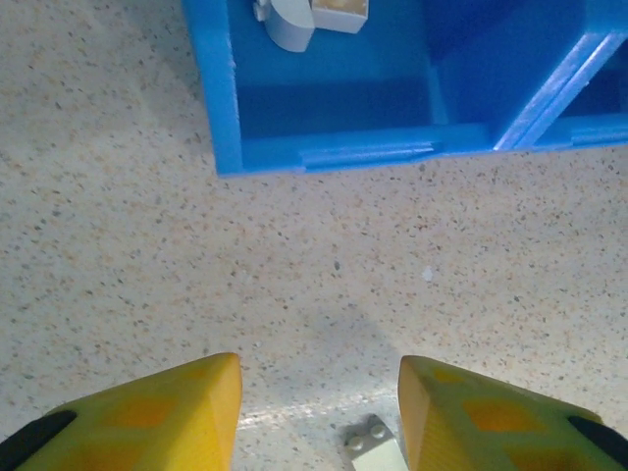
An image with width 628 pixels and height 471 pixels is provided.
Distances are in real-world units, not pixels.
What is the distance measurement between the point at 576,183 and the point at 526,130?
5.02 inches

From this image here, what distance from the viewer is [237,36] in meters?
0.220

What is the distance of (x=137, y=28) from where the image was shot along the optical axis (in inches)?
8.27

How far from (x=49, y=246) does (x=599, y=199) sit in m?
0.366

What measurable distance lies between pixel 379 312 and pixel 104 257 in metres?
0.169

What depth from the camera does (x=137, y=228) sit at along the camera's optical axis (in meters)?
0.216

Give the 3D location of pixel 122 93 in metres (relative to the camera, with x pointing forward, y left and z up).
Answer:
(0.210, 0.106, 0.078)

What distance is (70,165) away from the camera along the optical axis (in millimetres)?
207

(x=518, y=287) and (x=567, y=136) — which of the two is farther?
(x=518, y=287)

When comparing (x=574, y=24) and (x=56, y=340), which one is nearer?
(x=574, y=24)

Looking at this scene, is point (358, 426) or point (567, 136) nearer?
point (567, 136)

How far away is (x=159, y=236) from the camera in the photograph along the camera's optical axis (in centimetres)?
21.9

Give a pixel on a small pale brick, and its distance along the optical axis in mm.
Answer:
(378, 454), 239 mm

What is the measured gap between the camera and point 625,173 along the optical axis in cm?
28.5

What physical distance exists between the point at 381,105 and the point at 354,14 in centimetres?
5.4

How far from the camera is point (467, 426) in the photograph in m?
0.061

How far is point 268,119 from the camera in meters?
0.226

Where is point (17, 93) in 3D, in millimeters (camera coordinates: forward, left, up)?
(200, 157, 75)
